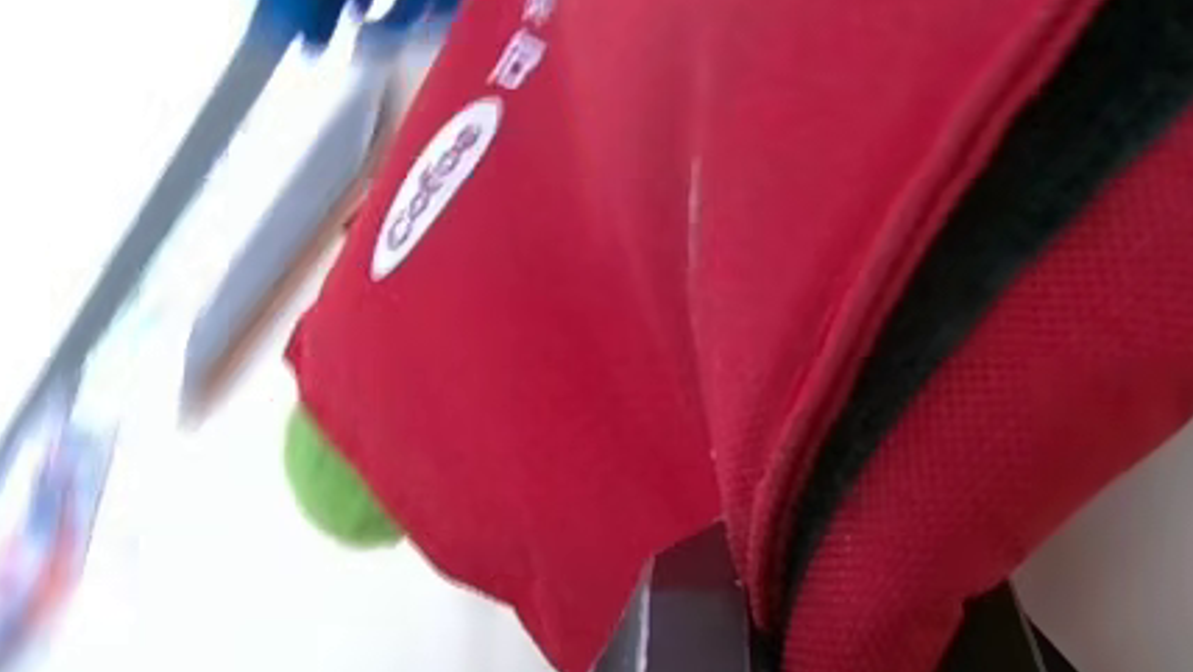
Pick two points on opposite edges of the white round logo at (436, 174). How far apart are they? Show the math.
True span ≈ 3.4 cm
Endpoints: (371, 264), (493, 97)
Span in pixels = √((493 - 371)² + (264 - 97)²) = 207 px
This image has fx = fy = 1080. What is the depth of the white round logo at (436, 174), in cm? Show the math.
Depth = focal length × true span / span in pixels = 1080 × 3.4 / 207 = 17.7 cm
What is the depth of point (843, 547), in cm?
6.4
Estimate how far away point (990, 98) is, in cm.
6.1
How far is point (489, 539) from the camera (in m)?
0.14
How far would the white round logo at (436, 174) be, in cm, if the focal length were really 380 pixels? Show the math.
Depth = focal length × true span / span in pixels = 380 × 3.4 / 207 = 6.2 cm
